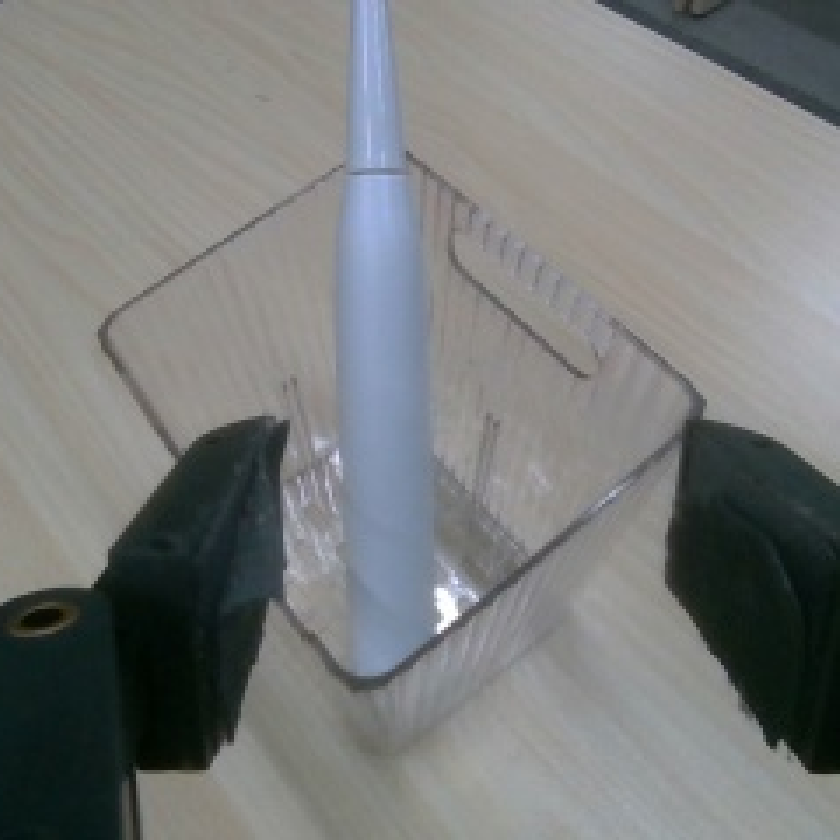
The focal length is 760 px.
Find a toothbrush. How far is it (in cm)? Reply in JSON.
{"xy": [379, 267], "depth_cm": 18.8}
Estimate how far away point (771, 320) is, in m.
0.316
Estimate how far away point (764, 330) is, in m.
0.313
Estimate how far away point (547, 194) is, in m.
0.358
